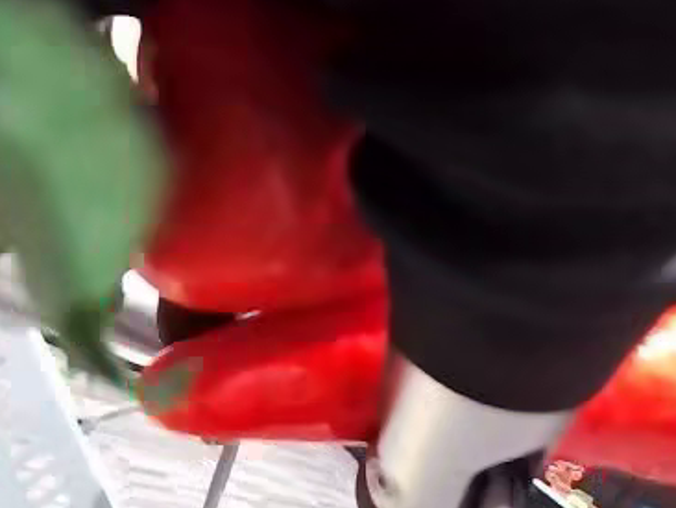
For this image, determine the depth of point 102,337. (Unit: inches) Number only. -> 3.5
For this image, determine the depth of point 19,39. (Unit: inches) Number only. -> 2.7
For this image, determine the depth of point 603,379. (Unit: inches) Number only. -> 3.0
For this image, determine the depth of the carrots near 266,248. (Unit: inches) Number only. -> 3.4
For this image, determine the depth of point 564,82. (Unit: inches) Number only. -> 2.1
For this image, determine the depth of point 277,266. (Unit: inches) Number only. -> 3.5
